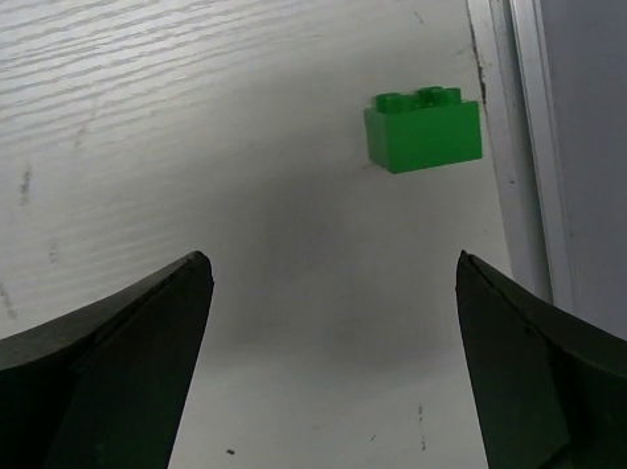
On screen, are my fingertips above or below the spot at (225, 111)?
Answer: below
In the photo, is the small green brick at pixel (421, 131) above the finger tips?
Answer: yes
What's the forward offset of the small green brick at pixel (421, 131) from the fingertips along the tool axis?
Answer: ~4.3 cm
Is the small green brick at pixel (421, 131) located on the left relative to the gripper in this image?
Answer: no
